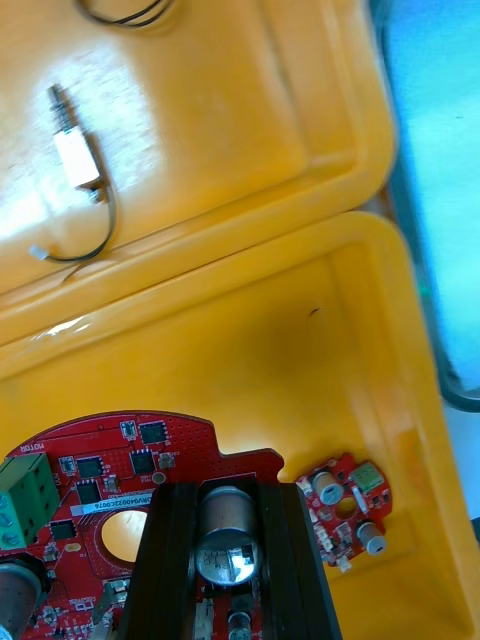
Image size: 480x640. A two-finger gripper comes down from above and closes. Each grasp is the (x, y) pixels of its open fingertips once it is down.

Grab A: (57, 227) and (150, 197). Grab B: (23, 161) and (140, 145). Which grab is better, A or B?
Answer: B

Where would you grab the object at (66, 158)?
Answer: [[46, 155], [110, 135]]

